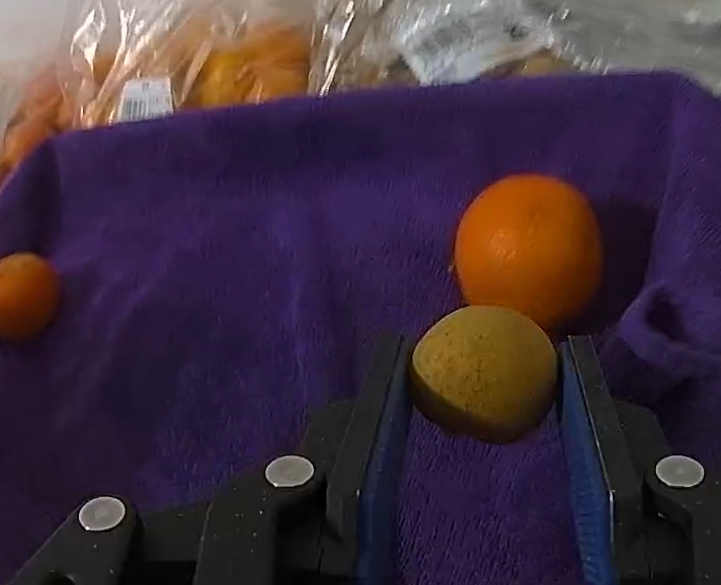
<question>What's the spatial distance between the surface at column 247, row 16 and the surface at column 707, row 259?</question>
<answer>262 mm</answer>
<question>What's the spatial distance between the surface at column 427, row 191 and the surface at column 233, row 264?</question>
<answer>80 mm</answer>
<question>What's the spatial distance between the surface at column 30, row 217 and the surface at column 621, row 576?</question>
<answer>317 mm</answer>
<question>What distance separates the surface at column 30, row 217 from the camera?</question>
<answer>297 mm</answer>
